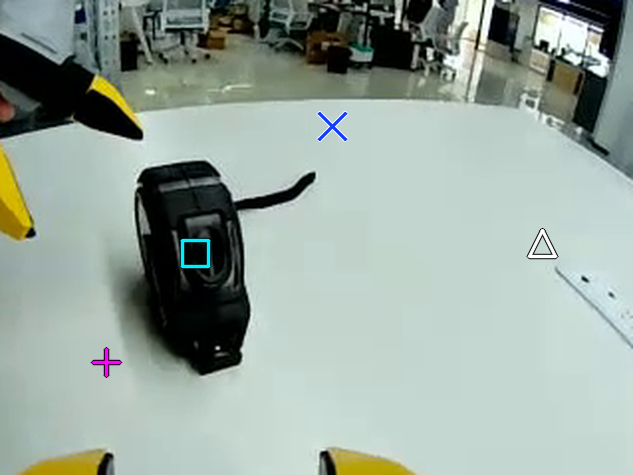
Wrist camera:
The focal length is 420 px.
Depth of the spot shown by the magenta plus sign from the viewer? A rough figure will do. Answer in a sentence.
The camera's distance to the spot shown by the magenta plus sign comes out to 19 cm.
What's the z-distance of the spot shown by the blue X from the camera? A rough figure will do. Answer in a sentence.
The distance between the lens and the spot shown by the blue X is 55 cm.
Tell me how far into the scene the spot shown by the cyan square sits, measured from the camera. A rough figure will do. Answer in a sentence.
In this image, the depth of the spot shown by the cyan square is roughly 18 cm.
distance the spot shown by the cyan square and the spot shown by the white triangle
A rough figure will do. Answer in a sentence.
Going straight from the spot shown by the cyan square to the spot shown by the white triangle covers 35 cm.
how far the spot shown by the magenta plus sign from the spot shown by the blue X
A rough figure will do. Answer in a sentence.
In the real scene, the spot shown by the magenta plus sign and the spot shown by the blue X are separated by 44 cm, point to point.
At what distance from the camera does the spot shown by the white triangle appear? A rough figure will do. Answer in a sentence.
The depth of the spot shown by the white triangle is 39 cm.
